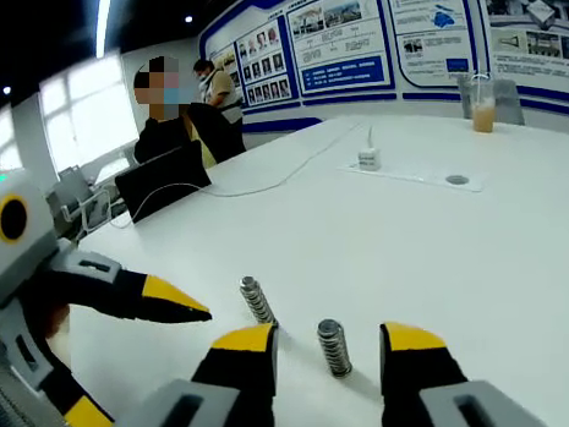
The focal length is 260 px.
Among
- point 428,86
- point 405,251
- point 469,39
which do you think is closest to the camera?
point 405,251

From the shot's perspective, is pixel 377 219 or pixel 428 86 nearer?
pixel 377 219

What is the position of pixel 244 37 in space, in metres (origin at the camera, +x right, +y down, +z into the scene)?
(-0.686, -2.466, 3.012)

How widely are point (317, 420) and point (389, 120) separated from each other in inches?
38.89

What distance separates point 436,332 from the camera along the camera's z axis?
0.515 ft

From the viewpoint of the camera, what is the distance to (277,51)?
2.720 meters

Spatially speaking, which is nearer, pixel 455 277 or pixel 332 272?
pixel 455 277

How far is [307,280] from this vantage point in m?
0.255

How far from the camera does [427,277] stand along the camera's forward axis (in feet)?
0.685

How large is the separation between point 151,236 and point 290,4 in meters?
2.950

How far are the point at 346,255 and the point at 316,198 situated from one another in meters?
0.161

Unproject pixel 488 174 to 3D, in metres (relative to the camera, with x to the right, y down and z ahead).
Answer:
(0.352, -0.067, 0.341)

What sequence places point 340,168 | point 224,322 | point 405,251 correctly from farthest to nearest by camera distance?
1. point 340,168
2. point 405,251
3. point 224,322

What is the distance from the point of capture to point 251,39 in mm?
2924

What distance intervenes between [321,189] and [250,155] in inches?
16.64

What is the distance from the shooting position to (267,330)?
98 millimetres

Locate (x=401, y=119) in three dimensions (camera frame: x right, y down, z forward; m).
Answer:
(0.446, -0.369, 0.875)

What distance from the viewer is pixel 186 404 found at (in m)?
0.051

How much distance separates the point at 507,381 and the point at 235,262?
305 millimetres

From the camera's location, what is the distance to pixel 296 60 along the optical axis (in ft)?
8.467

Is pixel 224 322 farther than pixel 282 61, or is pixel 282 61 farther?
pixel 282 61

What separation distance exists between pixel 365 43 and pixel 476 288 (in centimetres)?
241.2

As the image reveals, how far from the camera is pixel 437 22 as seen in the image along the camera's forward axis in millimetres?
1304
